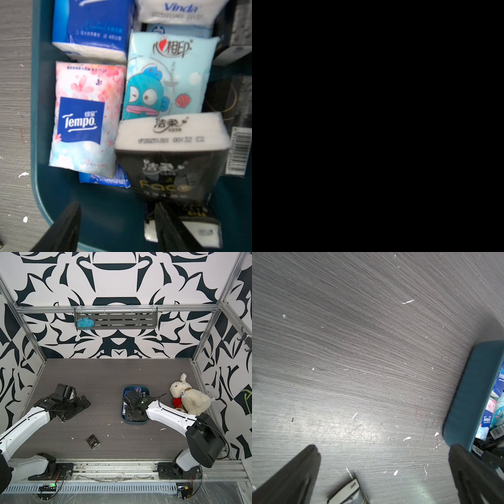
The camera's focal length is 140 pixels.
Operator: How far does the arm still need to advance before the fingertips are even with the pink-white packet at 82,122? Answer in centimeters. Use a full sentence.
Robot: Only counting the approach direction, the pink-white packet at 82,122 is forward of the fingertip plane by 2.5 centimetres.
Operator: Could you tell me the side and height adjustment to line the gripper up with the pink-white packet at 82,122? Answer in centimeters. Use a full sentence.
Robot: Lining the jaws up with the pink-white packet at 82,122 requires a translation of 2.7 centimetres left and 4.7 centimetres up.
